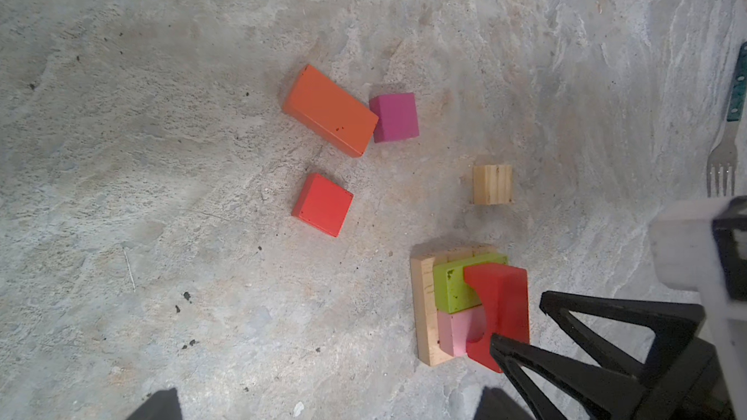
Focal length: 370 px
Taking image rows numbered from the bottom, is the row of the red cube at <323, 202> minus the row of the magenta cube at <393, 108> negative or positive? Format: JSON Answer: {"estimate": "negative"}
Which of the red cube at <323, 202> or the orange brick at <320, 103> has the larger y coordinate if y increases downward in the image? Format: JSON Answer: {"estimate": "the red cube"}
